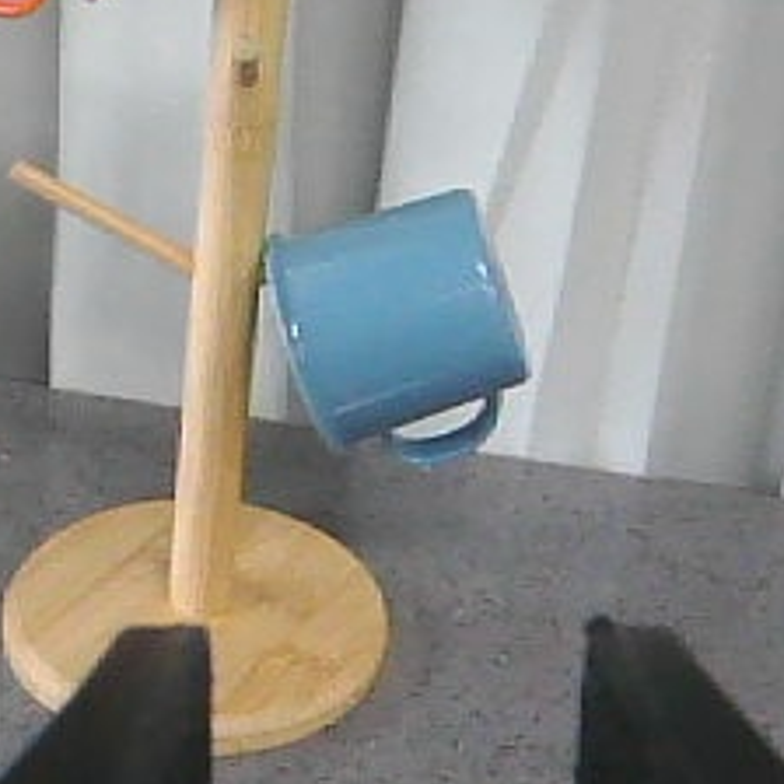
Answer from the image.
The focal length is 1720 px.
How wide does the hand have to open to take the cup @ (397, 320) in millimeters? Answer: 72
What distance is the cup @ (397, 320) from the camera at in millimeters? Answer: 526
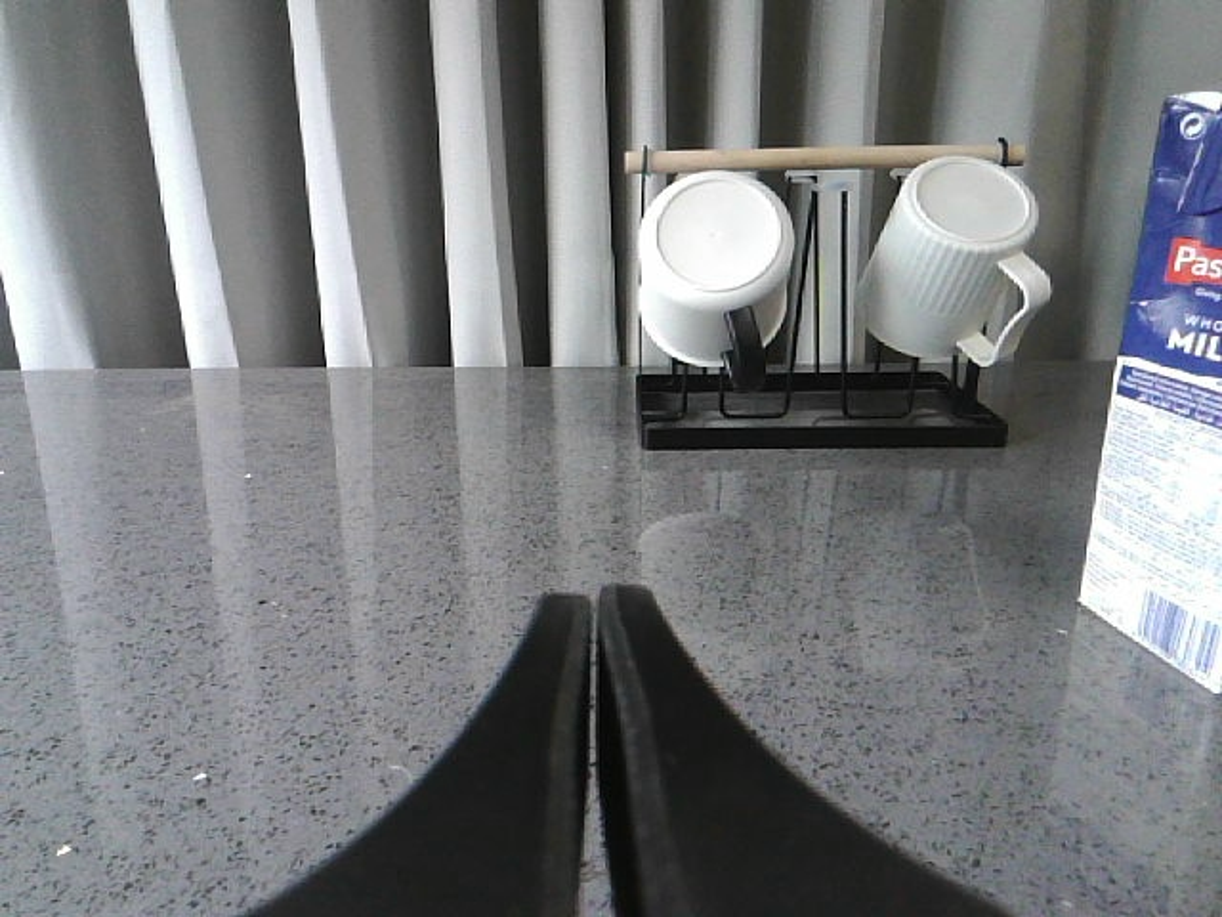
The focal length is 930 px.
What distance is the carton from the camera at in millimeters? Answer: 352
